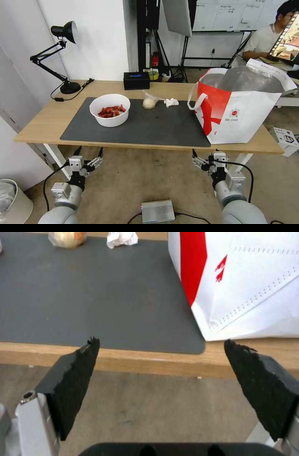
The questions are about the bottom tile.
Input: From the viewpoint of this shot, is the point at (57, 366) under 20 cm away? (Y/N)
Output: Y
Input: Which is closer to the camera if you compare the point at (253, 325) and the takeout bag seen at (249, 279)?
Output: takeout bag seen at (249, 279)
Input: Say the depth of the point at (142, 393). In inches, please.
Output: 42.4
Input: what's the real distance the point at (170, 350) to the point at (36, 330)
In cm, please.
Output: 20.7
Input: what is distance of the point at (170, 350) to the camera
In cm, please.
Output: 22.6
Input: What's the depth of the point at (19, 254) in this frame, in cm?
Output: 38.5
